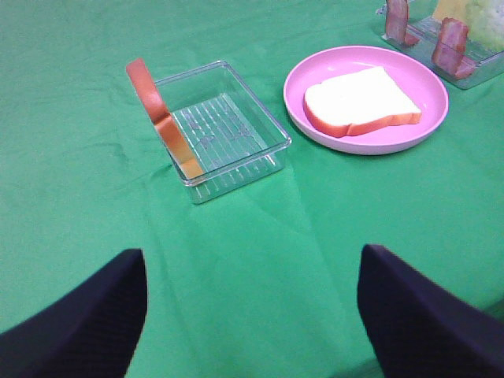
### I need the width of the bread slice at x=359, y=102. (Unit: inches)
I'd say 5.2 inches.

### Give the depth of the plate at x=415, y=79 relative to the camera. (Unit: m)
Its depth is about 0.548 metres.

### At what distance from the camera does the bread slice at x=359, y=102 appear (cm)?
Roughly 51.0 centimetres from the viewpoint.

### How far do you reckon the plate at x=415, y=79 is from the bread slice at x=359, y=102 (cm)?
It comes to 10.4 centimetres.

